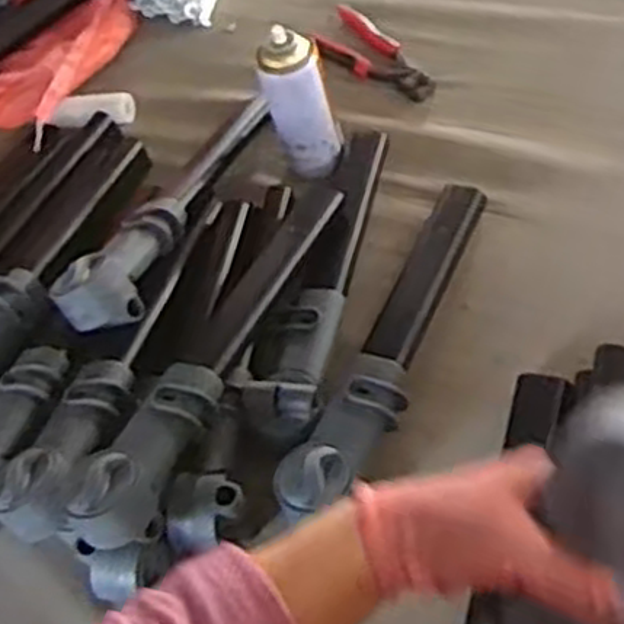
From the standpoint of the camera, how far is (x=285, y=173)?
1.16 metres

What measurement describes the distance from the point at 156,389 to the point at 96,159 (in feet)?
1.23

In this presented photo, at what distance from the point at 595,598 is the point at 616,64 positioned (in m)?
0.82

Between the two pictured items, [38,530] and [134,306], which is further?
[134,306]

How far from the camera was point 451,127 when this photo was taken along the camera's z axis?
1.10 metres

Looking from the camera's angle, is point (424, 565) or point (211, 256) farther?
point (211, 256)

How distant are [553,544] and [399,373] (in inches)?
17.49

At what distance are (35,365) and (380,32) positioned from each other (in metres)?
0.59

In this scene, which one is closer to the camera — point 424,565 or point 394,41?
point 424,565

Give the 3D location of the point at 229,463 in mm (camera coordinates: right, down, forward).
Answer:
(-71, 131, 874)

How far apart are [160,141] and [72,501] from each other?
0.57 meters

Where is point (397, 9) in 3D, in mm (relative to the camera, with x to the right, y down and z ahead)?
(108, -383, 1242)

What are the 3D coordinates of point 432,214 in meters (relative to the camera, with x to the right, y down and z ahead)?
(0.122, -0.099, 0.997)

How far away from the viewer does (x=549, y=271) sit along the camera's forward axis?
3.155 feet

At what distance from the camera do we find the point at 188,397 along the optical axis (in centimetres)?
83.2

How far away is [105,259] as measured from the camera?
0.93 m

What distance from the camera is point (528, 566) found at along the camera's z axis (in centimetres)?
45.9

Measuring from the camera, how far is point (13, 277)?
0.99m

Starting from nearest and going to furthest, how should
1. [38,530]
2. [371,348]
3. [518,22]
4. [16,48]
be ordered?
[38,530], [371,348], [518,22], [16,48]

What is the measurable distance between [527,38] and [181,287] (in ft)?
1.75

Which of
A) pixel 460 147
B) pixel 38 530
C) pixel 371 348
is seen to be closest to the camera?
pixel 38 530

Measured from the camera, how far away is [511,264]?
3.202 ft

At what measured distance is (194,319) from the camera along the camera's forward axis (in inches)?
37.07
